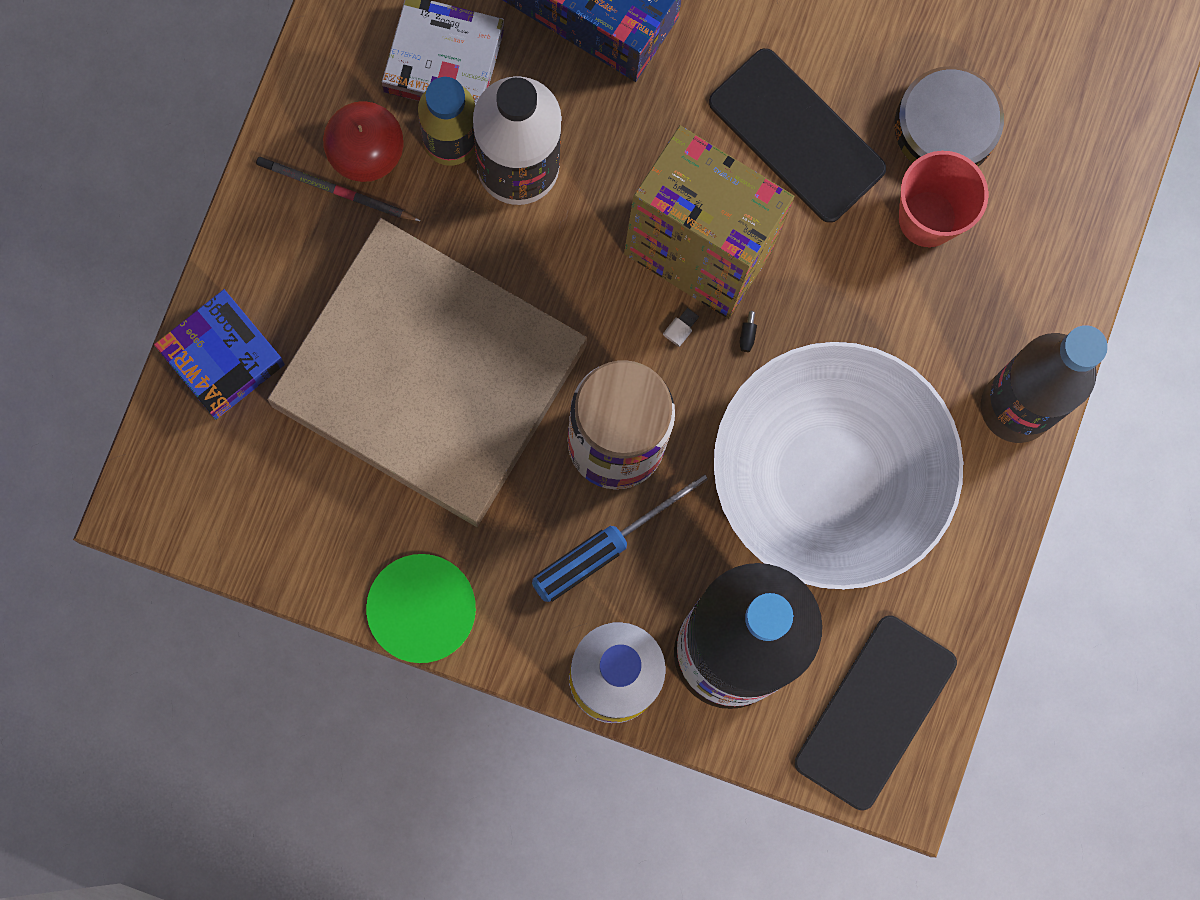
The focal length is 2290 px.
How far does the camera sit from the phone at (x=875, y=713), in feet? 6 feet.
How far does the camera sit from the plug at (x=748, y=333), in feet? 6 feet.
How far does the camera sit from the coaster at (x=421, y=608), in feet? 6 feet.
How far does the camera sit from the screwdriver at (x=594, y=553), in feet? 6 feet.
